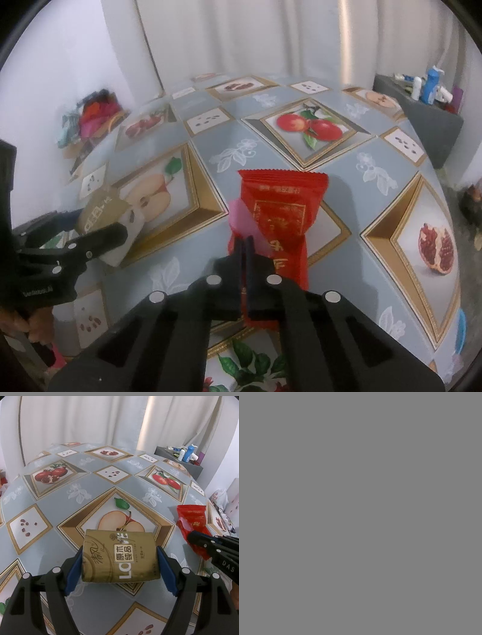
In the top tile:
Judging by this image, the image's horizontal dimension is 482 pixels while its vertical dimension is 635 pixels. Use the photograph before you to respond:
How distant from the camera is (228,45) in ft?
2.439

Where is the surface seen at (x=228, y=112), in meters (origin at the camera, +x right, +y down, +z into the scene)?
(-0.022, -0.134, 0.255)

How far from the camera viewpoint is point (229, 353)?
82 millimetres

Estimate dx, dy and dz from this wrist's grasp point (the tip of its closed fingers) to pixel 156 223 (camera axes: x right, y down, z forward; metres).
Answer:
(-0.077, -0.017, 0.020)

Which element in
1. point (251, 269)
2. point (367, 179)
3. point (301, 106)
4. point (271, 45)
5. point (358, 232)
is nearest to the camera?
point (251, 269)

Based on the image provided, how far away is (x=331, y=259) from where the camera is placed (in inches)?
4.18

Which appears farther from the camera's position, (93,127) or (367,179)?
(93,127)

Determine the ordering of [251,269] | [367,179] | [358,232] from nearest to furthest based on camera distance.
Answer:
[251,269]
[358,232]
[367,179]

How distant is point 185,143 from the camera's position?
219 millimetres

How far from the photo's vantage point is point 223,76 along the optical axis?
407mm

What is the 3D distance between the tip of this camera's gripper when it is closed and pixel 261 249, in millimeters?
20

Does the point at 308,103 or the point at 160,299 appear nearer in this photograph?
the point at 160,299

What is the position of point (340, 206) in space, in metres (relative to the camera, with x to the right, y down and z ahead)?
(0.075, 0.003, 0.129)

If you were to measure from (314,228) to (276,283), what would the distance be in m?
0.059

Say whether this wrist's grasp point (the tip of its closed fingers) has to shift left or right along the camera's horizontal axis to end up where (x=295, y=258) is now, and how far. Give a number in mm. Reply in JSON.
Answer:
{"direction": "right", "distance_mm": 31}

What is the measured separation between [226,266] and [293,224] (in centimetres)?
4.9

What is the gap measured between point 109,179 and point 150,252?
14.8 cm

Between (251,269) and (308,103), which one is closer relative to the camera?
(251,269)

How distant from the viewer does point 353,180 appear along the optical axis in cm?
14.0

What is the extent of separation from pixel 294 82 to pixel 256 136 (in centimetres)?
20.6

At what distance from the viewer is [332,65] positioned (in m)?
0.651

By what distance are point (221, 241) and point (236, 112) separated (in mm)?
200

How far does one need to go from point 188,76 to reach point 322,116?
3.511 ft

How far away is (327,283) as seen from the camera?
9.7 centimetres

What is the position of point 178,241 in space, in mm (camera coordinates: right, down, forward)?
(-50, 31, 135)

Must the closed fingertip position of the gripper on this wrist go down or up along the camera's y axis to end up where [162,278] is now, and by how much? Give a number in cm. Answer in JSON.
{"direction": "down", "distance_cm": 1.9}

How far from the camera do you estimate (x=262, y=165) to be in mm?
170
